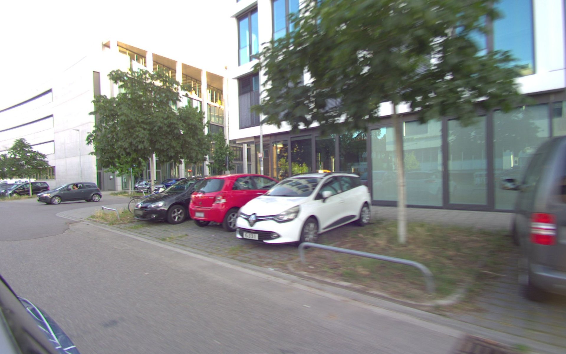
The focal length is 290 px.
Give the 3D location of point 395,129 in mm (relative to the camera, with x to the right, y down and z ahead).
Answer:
(2096, -820, 5285)

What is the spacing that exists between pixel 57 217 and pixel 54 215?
1493mm

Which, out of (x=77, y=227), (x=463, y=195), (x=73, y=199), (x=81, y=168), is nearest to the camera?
(x=463, y=195)

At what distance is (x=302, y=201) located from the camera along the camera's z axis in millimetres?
5869

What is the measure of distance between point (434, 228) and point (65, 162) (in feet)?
146

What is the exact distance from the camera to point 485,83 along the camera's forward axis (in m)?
4.60

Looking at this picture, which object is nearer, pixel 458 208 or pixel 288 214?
pixel 288 214

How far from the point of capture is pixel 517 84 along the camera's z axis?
449cm

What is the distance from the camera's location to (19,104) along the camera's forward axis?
47616 mm

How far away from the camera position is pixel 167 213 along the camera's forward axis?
30.2 feet

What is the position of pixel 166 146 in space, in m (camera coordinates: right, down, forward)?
(-4.44, -1.13, 11.60)

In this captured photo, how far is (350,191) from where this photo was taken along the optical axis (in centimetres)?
732

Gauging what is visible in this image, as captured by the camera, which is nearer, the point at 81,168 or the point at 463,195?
the point at 463,195

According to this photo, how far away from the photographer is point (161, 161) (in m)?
12.0

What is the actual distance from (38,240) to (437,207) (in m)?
12.0

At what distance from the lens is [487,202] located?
910 centimetres

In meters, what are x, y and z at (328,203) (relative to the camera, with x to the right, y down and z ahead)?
(1.07, 0.58, 6.35)

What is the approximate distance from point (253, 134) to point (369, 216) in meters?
9.13

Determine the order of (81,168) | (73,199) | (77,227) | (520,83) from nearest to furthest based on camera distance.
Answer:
(520,83) → (77,227) → (73,199) → (81,168)

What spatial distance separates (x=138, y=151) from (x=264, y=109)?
32.3 feet

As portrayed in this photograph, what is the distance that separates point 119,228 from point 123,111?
3975 mm

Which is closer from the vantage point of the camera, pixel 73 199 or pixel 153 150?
pixel 153 150

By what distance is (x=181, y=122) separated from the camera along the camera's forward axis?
12.0 m
